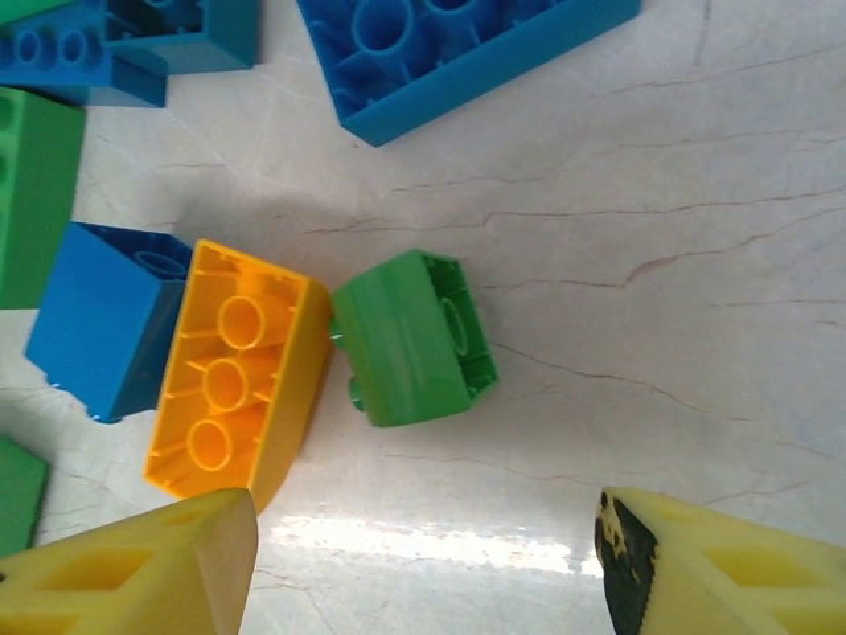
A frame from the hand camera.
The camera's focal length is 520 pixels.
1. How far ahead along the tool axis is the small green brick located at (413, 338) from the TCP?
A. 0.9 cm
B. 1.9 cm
B
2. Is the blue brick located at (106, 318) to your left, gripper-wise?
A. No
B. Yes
B
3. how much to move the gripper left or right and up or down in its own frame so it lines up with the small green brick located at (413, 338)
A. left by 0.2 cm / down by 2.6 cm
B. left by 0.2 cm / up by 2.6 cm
B
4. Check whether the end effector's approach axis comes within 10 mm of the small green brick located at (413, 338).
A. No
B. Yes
A
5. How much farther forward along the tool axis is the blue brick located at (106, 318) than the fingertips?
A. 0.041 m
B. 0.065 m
A
